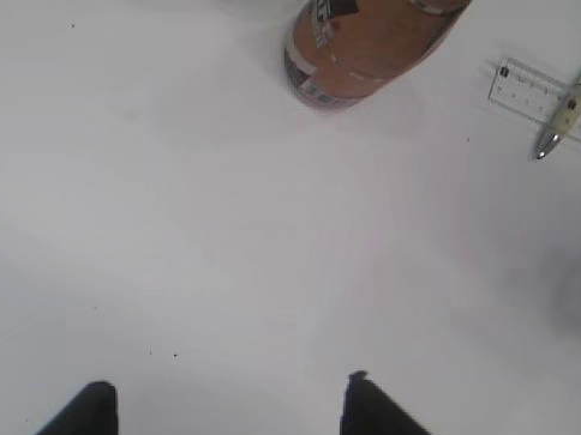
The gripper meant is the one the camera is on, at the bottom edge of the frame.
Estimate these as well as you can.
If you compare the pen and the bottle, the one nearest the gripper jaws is the bottle.
